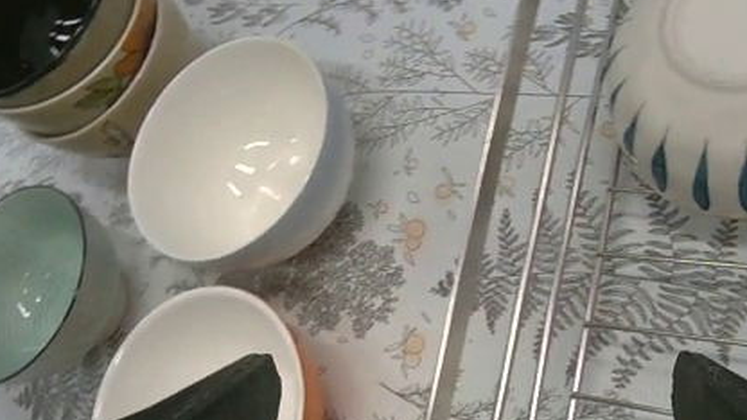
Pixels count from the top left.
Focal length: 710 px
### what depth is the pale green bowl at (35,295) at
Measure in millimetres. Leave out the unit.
423

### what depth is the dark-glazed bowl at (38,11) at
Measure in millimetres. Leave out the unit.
400

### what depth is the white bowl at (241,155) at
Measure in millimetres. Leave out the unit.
388

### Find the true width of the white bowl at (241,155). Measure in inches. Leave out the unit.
4.6

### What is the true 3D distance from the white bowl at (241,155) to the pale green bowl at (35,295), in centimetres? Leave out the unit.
16.2

